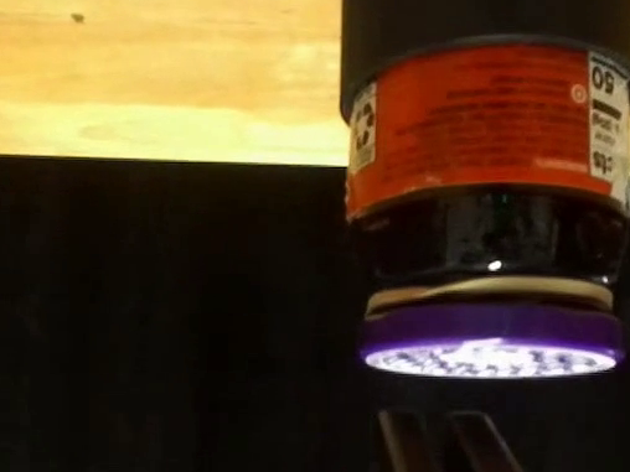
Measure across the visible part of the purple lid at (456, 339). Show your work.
Actual size ~ 5.8 cm
Opposite edges: (362, 339), (621, 339)
Size in pixels = 621 - 362 = 259 px
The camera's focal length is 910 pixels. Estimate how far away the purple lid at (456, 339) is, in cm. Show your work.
Depth = focal length * actual size / size in pixels = 910 * 5.8 / 259 = 20.4 cm
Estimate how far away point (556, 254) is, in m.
0.20
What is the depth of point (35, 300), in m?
0.71
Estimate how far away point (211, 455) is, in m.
0.71
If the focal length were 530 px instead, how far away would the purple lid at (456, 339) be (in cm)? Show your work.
Depth = focal length * actual size / size in pixels = 530 * 5.8 / 259 = 11.9 cm
